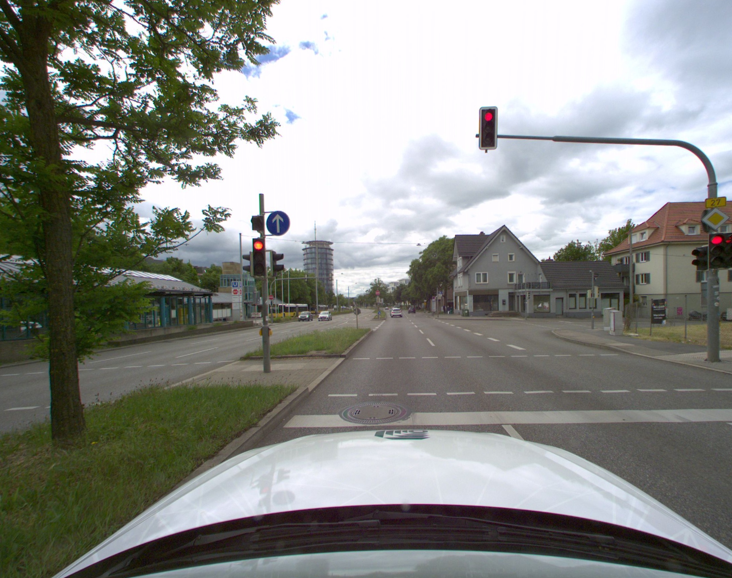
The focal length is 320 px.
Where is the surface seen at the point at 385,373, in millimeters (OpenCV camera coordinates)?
(474, 1946, 7391)

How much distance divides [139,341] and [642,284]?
53.6 metres

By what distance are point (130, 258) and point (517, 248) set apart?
1772 inches

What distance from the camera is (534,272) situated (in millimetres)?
41722

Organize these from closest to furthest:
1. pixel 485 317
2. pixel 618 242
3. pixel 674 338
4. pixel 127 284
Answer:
1. pixel 127 284
2. pixel 674 338
3. pixel 485 317
4. pixel 618 242

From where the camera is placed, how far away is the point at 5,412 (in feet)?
19.3

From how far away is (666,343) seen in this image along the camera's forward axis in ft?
33.4

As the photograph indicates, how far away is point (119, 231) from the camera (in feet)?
14.1

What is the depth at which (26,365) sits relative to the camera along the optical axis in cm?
1335

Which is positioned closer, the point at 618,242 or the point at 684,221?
the point at 684,221

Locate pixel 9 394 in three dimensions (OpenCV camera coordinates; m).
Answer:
(-7.49, 2.23, 7.56)

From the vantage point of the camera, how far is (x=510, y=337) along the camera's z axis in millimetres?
15458

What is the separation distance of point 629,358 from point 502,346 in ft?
13.3

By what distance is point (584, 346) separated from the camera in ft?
37.2

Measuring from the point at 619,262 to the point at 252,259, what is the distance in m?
54.0

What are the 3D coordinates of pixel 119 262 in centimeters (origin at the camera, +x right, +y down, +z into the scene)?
(-260, -27, 377)

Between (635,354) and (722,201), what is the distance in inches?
180

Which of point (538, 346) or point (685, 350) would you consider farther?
point (538, 346)

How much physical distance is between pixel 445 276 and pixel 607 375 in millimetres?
53394

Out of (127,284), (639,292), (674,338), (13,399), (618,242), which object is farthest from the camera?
(618,242)

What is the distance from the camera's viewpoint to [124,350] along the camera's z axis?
678 inches

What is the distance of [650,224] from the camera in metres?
39.2
